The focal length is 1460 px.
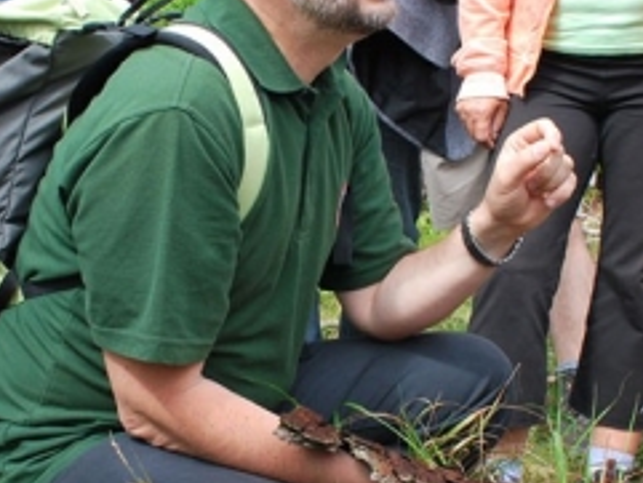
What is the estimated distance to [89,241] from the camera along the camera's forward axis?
2529 millimetres

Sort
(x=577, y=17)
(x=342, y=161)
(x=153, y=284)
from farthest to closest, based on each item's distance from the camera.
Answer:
(x=577, y=17), (x=342, y=161), (x=153, y=284)

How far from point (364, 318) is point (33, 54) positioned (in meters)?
0.94

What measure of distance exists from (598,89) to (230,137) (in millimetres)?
1554

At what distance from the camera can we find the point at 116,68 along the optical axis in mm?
2743

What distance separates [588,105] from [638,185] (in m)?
0.25

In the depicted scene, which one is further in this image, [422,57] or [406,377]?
[422,57]

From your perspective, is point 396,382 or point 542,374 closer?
point 396,382

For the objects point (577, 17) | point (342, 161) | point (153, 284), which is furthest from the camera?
point (577, 17)

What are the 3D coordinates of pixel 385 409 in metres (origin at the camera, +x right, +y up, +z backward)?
(0.13, -0.35, -3.08)

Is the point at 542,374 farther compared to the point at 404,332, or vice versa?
the point at 542,374

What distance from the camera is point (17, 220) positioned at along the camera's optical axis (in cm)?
283

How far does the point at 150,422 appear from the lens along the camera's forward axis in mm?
2592

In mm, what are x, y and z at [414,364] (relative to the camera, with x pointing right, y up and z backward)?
(198, -261, -3105)

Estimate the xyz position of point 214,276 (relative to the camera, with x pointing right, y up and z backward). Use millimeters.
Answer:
(-187, -61, -2534)

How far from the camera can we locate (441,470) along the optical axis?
8.64 ft

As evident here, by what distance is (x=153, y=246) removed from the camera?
248 cm

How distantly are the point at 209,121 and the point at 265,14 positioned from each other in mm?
383

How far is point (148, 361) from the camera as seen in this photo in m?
2.49

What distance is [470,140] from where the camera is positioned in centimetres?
412

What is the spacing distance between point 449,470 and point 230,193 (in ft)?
2.11

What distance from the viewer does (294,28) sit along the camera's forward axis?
2827 mm

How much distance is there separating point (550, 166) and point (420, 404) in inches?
23.4
